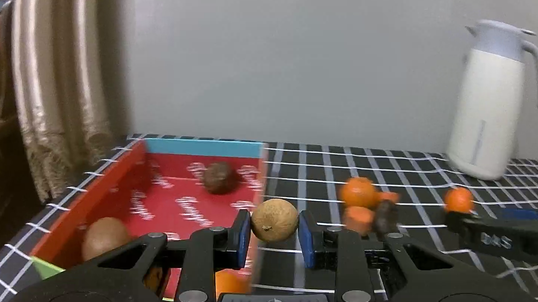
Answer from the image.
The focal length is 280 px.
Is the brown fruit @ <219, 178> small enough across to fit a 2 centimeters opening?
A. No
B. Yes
A. No
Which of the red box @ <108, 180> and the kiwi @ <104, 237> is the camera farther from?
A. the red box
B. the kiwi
A. the red box
